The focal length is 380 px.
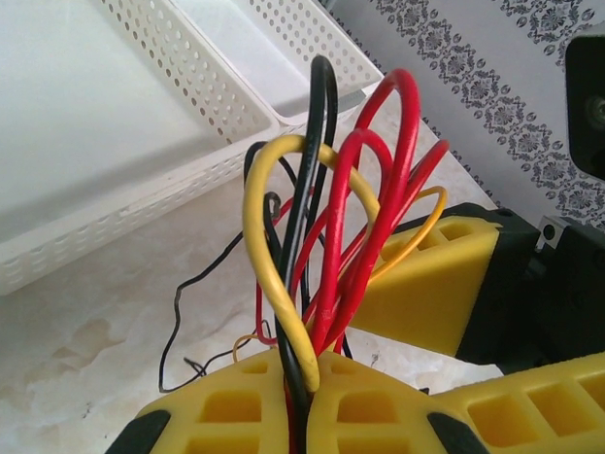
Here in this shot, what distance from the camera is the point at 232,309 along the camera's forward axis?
0.328 metres

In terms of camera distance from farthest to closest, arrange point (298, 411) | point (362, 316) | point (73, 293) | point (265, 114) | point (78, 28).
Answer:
point (78, 28), point (265, 114), point (73, 293), point (362, 316), point (298, 411)

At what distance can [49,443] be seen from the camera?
22.9 centimetres

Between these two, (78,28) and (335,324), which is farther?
(78,28)

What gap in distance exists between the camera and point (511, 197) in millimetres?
672

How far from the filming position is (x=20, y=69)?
13.70 inches

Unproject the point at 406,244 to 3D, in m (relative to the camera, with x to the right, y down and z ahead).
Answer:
(0.037, 0.006, 0.137)

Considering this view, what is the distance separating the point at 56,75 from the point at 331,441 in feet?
1.406

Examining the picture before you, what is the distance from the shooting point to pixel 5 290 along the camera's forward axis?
249mm

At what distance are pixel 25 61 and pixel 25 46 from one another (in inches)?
0.83

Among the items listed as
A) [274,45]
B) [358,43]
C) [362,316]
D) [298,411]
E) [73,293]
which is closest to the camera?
[298,411]

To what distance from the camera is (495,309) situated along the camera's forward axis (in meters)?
0.143

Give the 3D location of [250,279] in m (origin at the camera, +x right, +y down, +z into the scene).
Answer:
(-0.048, 0.048, 0.350)

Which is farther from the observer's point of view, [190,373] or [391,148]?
[391,148]

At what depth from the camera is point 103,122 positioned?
1.178ft

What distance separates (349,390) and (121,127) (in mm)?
370

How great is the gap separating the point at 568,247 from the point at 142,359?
27.0cm

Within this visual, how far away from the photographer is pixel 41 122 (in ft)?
1.083

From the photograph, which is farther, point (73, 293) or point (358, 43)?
point (358, 43)

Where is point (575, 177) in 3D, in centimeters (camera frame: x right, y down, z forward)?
(42.5, -7.7, 59.7)

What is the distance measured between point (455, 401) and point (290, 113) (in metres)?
0.458

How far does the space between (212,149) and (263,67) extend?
0.183 metres

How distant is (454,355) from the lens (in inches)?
5.98
